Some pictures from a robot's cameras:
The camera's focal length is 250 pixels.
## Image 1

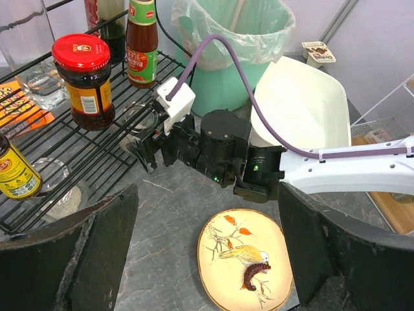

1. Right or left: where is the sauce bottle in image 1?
left
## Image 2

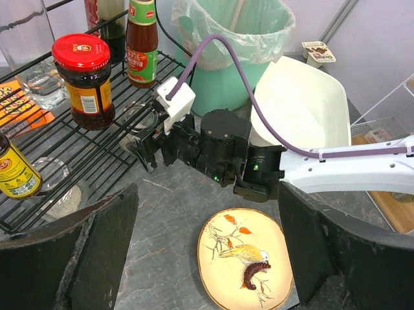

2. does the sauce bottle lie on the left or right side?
left
